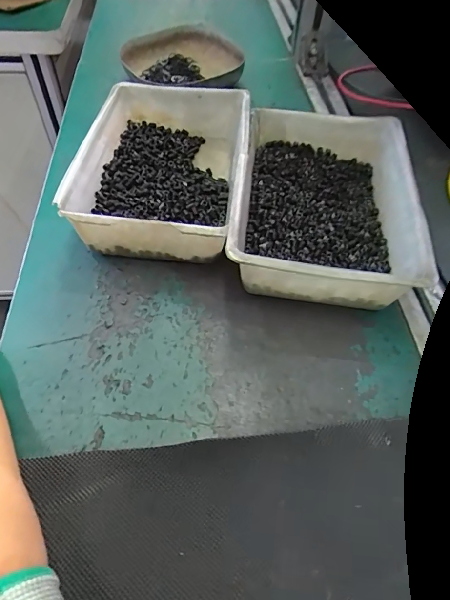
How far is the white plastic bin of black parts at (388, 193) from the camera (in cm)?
32.0
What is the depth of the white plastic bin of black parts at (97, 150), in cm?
34.6
